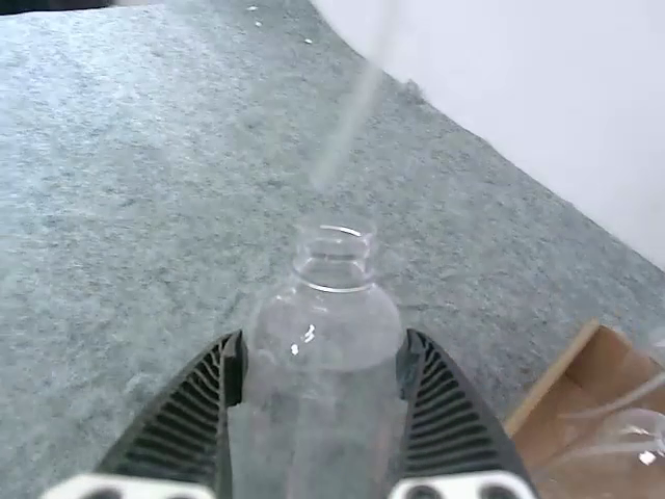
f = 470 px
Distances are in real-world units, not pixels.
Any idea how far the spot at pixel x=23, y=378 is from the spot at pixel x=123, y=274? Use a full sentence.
The straight-line distance between the spot at pixel x=23, y=378 and the spot at pixel x=123, y=274 is 7.3 cm.
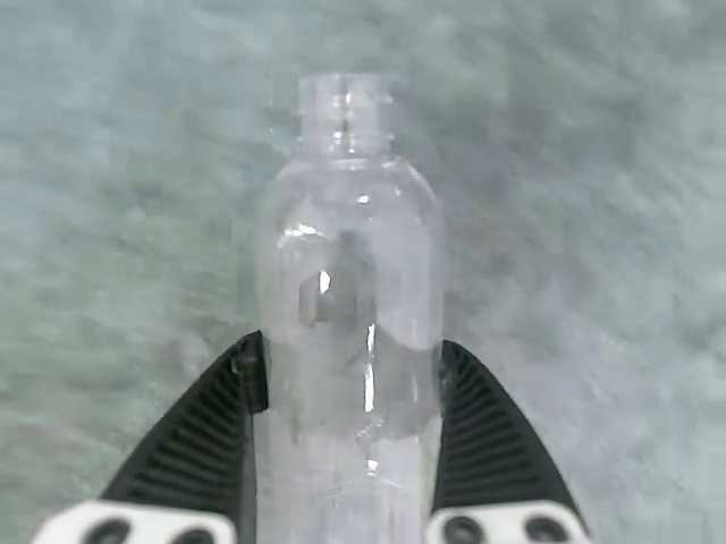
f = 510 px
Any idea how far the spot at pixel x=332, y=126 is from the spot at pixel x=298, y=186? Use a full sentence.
The straight-line distance between the spot at pixel x=332, y=126 and the spot at pixel x=298, y=186 is 1.7 cm.
